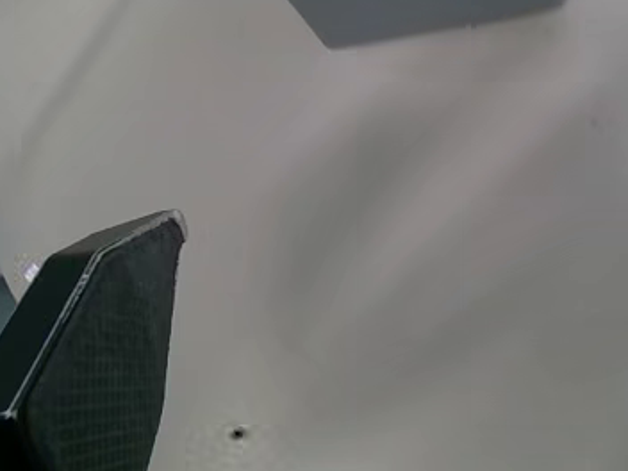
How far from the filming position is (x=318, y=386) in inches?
6.78

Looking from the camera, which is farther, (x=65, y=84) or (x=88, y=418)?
(x=65, y=84)

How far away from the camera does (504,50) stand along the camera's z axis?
0.591ft

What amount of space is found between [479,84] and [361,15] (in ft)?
0.12

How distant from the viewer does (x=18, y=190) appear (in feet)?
0.73

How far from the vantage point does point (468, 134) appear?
177 mm

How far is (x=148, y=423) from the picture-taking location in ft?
0.29

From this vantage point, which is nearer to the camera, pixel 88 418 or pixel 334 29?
pixel 88 418

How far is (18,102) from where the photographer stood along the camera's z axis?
0.764ft

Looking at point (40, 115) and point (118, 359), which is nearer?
point (118, 359)

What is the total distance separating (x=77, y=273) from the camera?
0.253 feet

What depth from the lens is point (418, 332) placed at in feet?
0.55

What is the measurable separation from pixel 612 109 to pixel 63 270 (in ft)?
0.45

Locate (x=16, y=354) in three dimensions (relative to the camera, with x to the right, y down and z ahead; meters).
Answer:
(-0.028, 0.011, 0.067)

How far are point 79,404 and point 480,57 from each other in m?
0.14

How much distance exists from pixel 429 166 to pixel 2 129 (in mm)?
144

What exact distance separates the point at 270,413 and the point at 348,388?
0.02 meters

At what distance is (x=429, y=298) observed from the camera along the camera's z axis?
0.17 m

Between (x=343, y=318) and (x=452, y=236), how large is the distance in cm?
3.4

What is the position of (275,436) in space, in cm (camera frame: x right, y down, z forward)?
(-0.9, 4.8, 17.2)

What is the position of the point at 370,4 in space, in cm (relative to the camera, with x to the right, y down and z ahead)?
(1.4, -5.8, 16.9)
